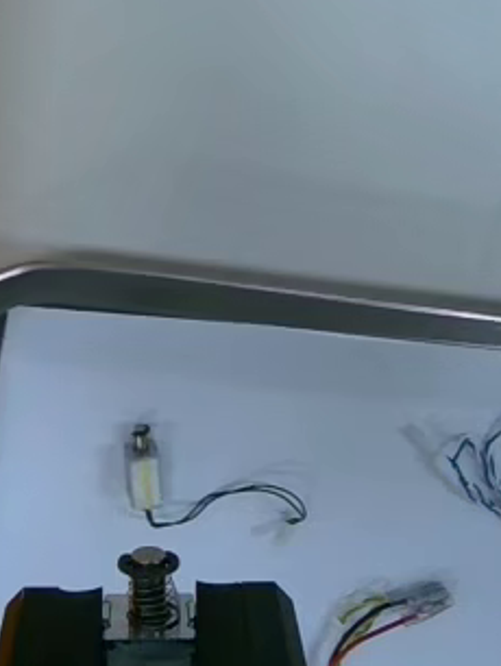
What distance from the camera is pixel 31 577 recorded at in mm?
307

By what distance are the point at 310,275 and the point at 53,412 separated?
3.80 inches

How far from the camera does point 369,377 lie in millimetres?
313

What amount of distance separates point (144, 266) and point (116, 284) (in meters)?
0.03

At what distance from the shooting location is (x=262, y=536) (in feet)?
1.08

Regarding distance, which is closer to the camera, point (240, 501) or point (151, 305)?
point (151, 305)

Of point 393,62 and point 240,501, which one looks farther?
point 240,501

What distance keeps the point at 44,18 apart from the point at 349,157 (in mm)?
107

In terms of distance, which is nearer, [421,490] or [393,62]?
[393,62]

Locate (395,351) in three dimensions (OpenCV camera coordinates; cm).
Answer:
(5.0, 0.6, 31.2)

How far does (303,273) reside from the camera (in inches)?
11.45

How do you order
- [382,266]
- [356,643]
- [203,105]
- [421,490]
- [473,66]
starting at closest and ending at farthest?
[203,105]
[473,66]
[382,266]
[421,490]
[356,643]

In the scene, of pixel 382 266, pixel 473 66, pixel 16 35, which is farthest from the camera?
pixel 382 266

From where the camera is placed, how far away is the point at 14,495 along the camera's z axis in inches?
11.47

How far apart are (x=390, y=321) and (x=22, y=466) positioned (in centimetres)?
12.9

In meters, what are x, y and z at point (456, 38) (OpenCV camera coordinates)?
(0.066, -0.095, 0.272)

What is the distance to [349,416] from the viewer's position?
0.32 m

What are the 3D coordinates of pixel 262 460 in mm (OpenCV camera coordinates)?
(4, 44, 315)

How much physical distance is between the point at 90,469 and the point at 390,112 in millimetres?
156

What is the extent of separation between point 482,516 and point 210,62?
0.21 metres

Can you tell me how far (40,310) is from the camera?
263 mm

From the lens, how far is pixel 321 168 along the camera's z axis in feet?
0.91

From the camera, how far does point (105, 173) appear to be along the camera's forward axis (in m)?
0.26
